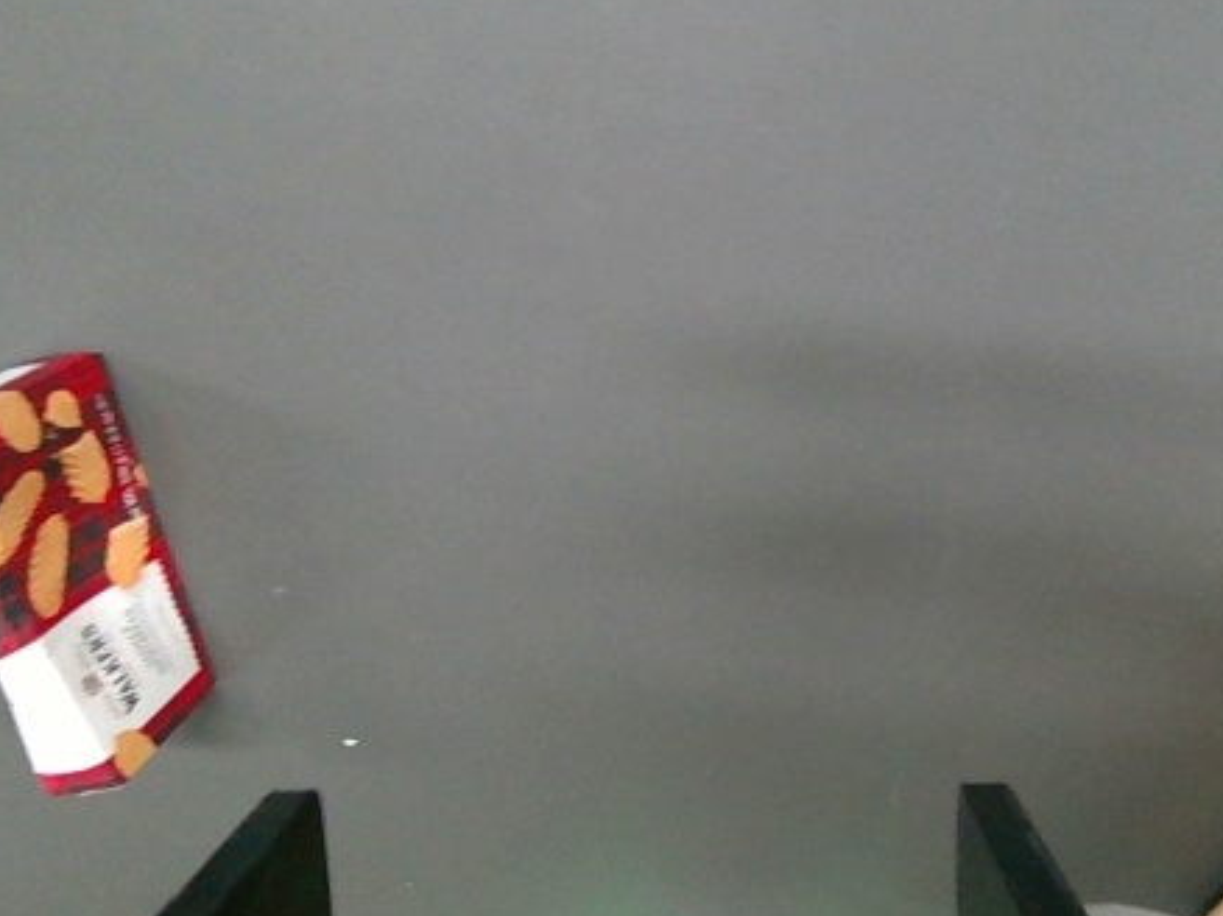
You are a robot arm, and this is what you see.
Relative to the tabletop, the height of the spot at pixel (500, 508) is 0.0 centimeters.
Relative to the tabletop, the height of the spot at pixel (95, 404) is 1.6 centimeters.
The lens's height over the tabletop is 55.6 centimeters.
